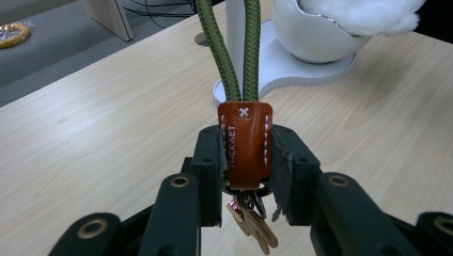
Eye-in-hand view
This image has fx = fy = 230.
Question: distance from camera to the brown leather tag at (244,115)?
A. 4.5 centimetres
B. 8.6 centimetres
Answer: B

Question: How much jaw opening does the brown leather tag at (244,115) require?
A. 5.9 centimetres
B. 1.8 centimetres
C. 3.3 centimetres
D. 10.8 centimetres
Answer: B

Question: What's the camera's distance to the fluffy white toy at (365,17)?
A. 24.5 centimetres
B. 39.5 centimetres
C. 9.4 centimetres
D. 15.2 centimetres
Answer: A

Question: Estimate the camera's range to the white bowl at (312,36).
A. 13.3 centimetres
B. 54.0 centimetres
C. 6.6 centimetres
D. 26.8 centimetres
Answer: D

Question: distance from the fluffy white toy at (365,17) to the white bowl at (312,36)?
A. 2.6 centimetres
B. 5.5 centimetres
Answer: B

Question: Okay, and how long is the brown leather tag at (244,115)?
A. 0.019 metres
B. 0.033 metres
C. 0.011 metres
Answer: B

